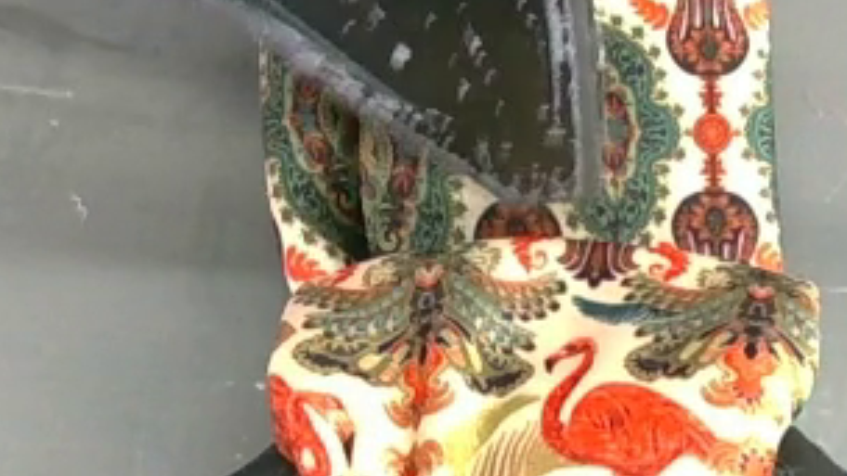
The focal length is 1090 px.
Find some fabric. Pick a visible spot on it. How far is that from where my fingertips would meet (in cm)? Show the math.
Where the fingertips would meet: at (547, 406), depth: about 14.9 cm
Fabric: at (536, 402), depth: about 10.2 cm
Ahead = object depth - fingertip depth = 10.2 - 14.9 = -4.7 cm
Right of the fingertips: about -0.1 cm
Down from the fingertips: about -0.6 cm
Distance = sqrt(ahead^2 + right^2 + down^2) = sqrt((-4.7)^2 + (-0.1)^2 + (-0.6)^2) = 4.7 cm
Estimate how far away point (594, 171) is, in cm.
12.4
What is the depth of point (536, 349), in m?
0.105
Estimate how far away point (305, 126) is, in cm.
14.2
